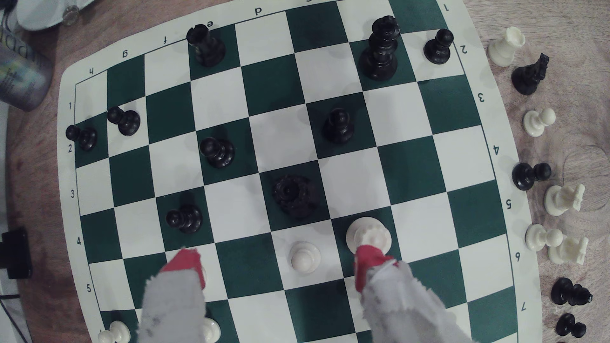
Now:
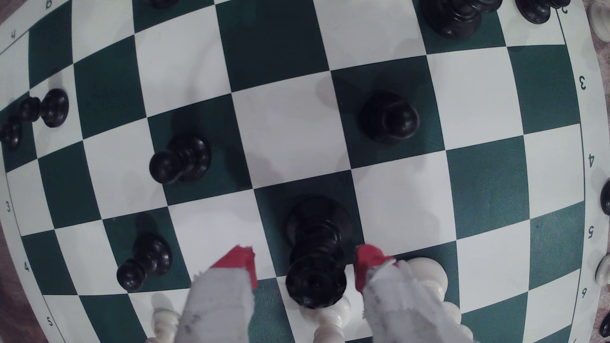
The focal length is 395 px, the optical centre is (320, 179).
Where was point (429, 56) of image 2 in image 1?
[364, 92]
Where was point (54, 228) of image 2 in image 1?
[114, 206]
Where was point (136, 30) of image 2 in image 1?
[192, 79]
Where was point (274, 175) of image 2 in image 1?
[272, 164]
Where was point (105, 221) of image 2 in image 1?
[157, 198]
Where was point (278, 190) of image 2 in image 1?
[274, 173]
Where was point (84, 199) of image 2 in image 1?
[143, 185]
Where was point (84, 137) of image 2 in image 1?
[150, 143]
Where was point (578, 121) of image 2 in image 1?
[479, 123]
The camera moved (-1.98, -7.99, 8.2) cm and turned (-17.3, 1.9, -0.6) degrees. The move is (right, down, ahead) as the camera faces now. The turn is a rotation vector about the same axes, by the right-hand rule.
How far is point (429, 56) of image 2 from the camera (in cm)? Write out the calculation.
Same point in image 1: (364, 92)
Lens distortion: too large to triangulate
Estimated depth ≈ 13.7 cm
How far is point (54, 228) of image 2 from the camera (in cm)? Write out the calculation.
Same point in image 1: (114, 206)
Lens distortion: too large to triangulate
Estimated depth ≈ 15.3 cm
